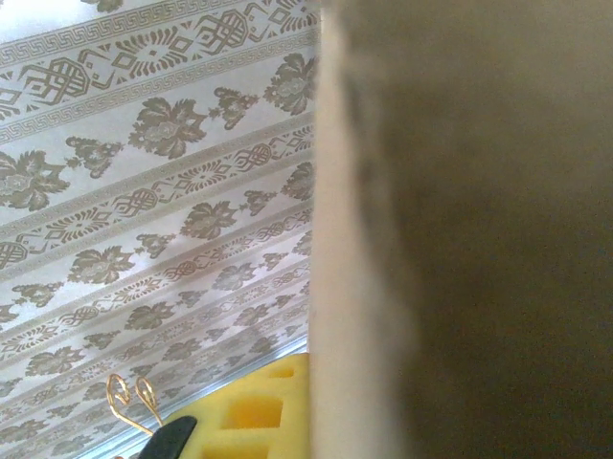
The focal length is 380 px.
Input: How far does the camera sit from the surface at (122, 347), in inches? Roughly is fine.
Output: roughly 22 in
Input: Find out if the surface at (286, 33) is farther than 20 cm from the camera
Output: yes
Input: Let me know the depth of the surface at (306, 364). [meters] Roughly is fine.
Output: roughly 0.08 m
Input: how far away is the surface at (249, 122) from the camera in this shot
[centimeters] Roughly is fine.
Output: roughly 39 cm
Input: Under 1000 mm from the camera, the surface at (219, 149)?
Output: yes
